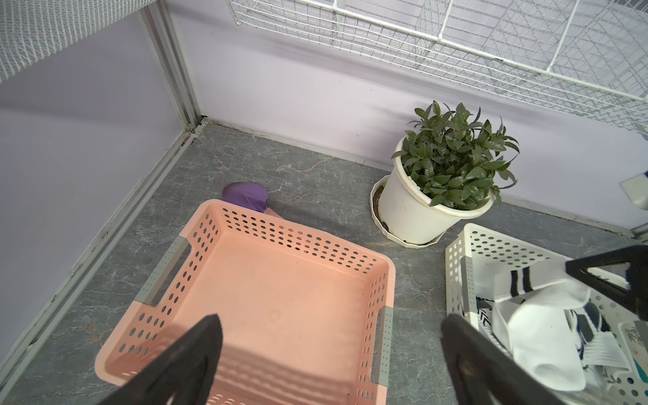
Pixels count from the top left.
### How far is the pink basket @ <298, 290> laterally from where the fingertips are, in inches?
1.8in left.

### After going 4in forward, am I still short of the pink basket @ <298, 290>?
Yes.

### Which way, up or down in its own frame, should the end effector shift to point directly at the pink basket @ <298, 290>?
Down.

